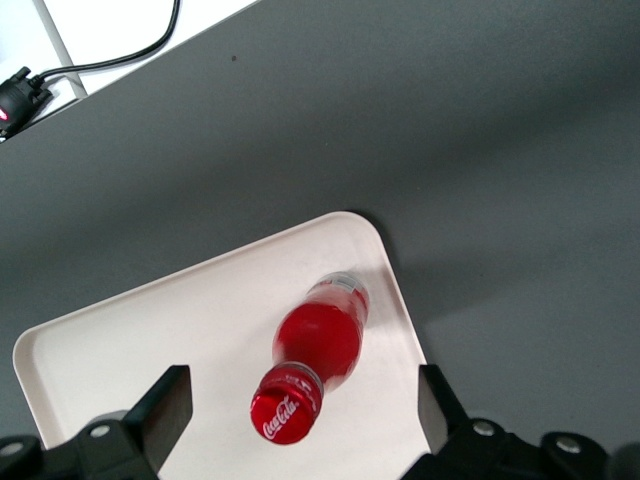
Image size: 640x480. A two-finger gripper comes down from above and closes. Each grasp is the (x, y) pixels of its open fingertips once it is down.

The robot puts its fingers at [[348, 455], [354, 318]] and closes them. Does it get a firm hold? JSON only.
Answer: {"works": false, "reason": "slips"}

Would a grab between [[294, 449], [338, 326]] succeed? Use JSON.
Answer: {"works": true}

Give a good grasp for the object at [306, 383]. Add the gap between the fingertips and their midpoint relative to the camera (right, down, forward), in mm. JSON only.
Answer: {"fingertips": [[250, 358], [344, 407]], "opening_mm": 51, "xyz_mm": [-14, 68, 185]}

